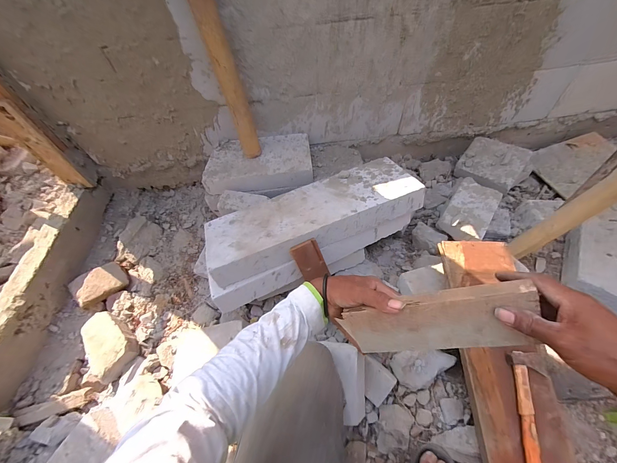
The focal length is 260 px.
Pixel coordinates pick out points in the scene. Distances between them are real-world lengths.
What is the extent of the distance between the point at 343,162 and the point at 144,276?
881 mm

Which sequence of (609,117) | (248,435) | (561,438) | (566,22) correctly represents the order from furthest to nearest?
(609,117) → (566,22) → (561,438) → (248,435)

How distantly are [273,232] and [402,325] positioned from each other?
0.422m

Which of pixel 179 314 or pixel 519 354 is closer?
pixel 519 354

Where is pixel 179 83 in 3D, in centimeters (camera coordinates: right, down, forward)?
(-42.3, -48.5, 86.4)

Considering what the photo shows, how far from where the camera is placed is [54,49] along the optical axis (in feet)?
2.575

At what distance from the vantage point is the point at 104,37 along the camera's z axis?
757 mm

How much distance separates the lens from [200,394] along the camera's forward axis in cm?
30.8

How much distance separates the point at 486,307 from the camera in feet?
1.005

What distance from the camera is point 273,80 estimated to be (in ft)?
2.889

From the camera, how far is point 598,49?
919 millimetres

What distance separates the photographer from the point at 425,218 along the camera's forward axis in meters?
1.018

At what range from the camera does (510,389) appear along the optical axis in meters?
0.586

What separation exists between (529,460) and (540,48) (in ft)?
3.918

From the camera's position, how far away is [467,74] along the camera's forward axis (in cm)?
93.7

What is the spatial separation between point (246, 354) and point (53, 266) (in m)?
1.001

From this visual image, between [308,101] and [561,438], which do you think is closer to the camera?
[561,438]

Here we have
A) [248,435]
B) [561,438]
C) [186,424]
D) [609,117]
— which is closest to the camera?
[186,424]

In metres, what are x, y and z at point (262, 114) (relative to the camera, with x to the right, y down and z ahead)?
(-0.172, -0.437, 0.985)

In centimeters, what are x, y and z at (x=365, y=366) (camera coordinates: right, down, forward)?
(14.6, 34.4, 66.9)

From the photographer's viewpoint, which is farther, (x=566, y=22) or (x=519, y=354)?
(x=566, y=22)

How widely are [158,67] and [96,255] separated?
0.770 meters

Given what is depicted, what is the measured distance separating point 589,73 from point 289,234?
51.06 inches
